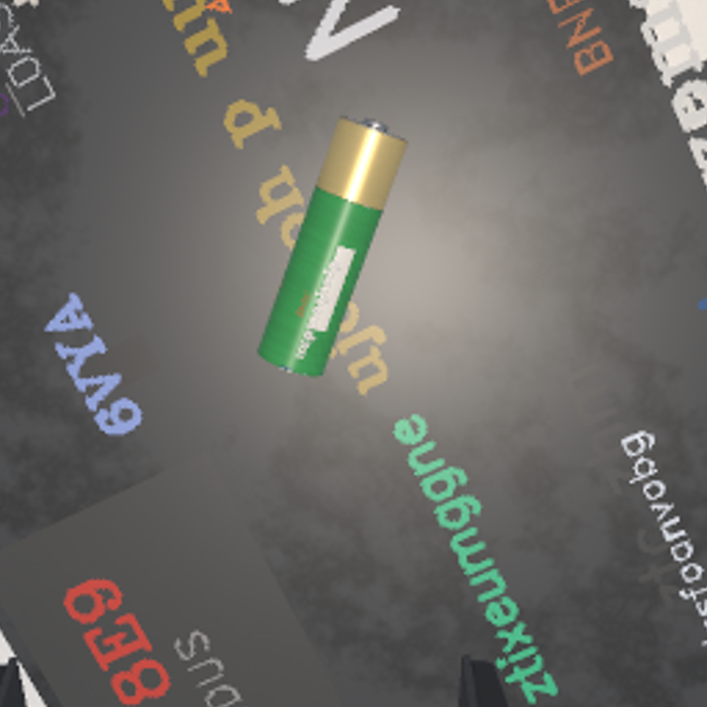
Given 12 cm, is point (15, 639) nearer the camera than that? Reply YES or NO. NO
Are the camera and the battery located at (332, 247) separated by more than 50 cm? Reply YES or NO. NO
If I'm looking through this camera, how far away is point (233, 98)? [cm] Roughly 23.4 cm.
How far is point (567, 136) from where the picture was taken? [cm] Around 23.3 cm.
